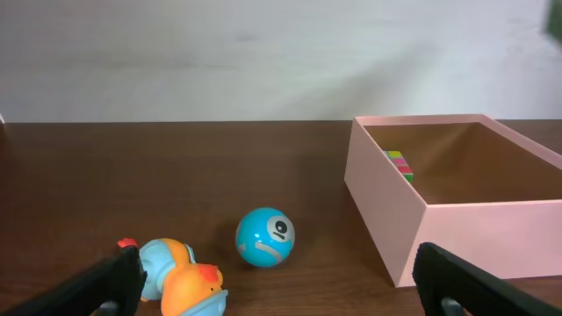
Query: Could you tell me the width of the blue ball (cm)? Use a full sentence.
Result: The estimated width of the blue ball is 5.5 cm.
Query: What is the distance between the camera and the blue ball (cm)? Use a full sentence.
Result: In this image, the depth of the blue ball is roughly 26.0 cm.
